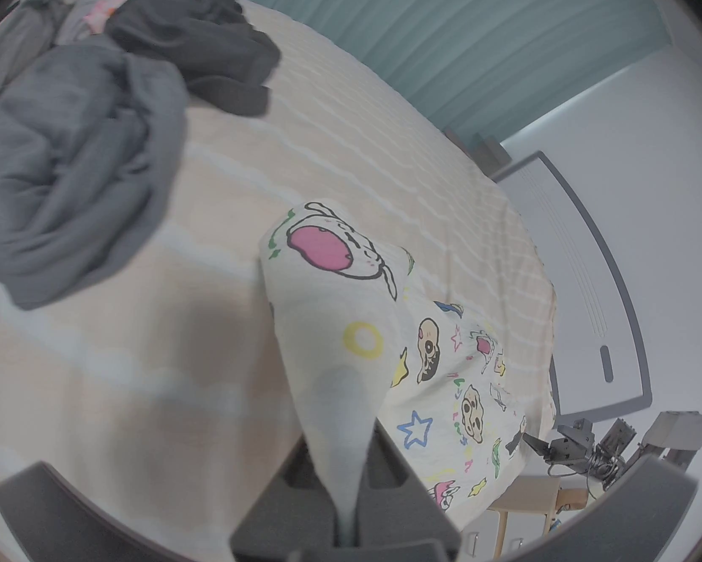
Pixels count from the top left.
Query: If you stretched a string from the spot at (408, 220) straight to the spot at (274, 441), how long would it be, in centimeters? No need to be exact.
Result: 28cm
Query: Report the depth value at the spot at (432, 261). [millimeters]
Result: 282mm
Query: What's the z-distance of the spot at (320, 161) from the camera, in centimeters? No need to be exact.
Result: 22cm
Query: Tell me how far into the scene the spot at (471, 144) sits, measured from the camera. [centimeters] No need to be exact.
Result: 145cm
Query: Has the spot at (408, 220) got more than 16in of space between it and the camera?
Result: no
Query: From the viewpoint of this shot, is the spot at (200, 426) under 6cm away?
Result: no
